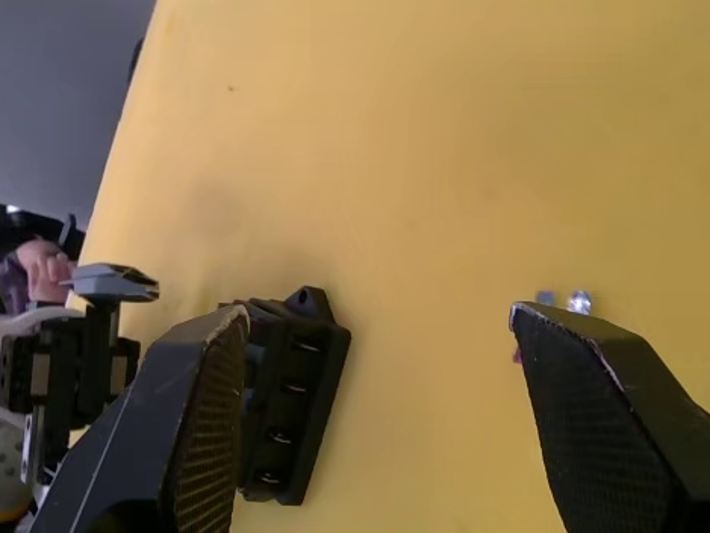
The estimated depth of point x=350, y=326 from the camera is 20.9 centimetres.
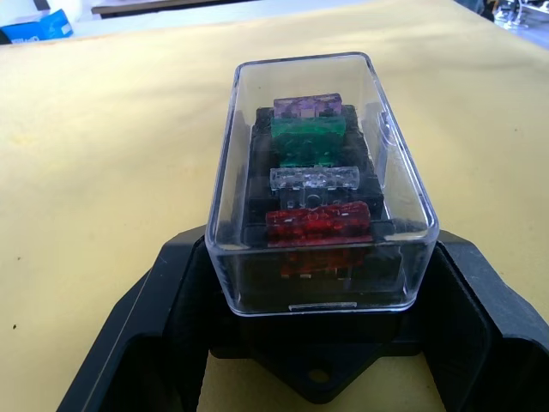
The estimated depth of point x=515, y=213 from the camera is 11.8 centimetres.
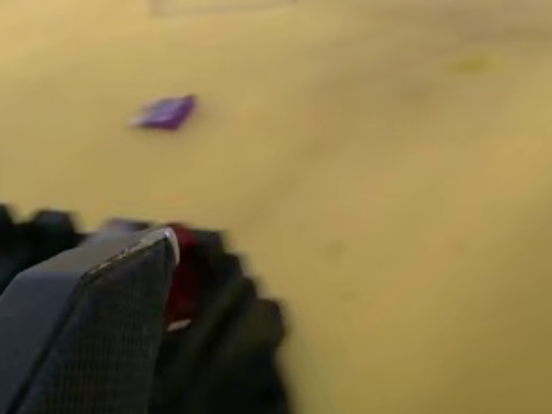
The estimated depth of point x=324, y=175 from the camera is 21.0 centimetres.
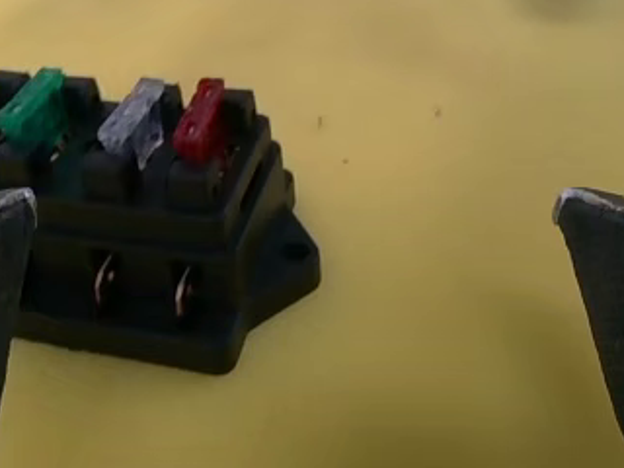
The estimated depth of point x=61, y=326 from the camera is 13.6 centimetres.
